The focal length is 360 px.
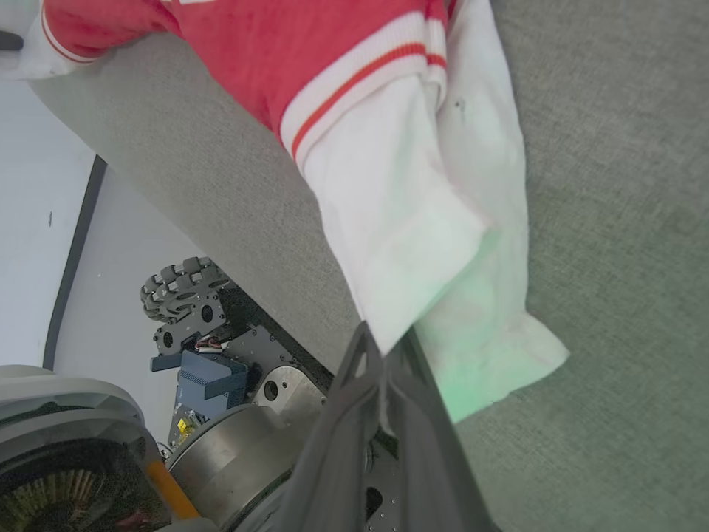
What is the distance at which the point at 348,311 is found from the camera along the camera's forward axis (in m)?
0.19

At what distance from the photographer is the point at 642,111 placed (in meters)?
0.12

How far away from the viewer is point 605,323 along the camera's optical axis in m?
0.12

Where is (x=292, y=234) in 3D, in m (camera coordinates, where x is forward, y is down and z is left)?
(0.210, -0.018, 0.035)

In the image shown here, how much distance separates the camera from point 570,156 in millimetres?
128

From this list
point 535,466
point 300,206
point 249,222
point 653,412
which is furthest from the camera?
point 249,222

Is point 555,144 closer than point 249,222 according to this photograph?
Yes

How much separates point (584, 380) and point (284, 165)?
0.18 meters

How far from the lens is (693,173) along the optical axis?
10.8 cm

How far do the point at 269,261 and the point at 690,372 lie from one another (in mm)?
200

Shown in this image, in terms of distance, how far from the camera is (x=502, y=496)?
0.15 meters

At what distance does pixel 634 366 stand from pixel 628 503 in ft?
0.17

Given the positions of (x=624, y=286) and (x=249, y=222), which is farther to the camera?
(x=249, y=222)

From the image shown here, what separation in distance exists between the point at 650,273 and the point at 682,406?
0.05 meters

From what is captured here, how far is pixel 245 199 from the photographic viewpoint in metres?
0.23

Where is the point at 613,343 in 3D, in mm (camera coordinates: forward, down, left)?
(121, 27, -91)

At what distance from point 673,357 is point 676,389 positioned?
0.01m

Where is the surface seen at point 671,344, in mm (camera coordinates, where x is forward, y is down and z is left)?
(111, 26, -105)

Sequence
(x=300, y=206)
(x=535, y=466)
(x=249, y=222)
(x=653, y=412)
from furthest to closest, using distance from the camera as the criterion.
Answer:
1. (x=249, y=222)
2. (x=300, y=206)
3. (x=535, y=466)
4. (x=653, y=412)

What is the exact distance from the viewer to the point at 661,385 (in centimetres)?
11.3

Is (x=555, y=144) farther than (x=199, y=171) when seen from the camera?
No

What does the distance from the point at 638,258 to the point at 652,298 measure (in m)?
0.01

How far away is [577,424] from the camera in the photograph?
12.8 cm
